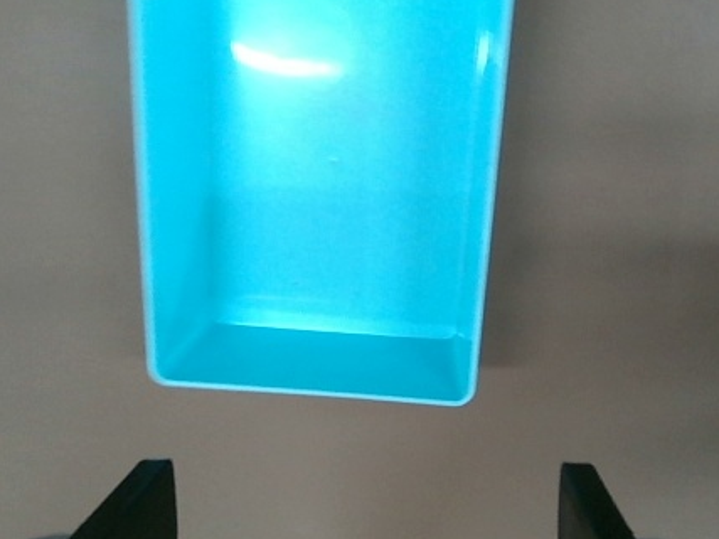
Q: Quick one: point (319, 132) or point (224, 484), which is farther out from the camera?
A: point (224, 484)
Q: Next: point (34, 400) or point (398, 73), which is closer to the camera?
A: point (398, 73)
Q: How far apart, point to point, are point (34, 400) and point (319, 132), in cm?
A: 37
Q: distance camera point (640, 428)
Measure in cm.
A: 58
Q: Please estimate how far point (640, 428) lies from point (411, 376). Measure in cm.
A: 23
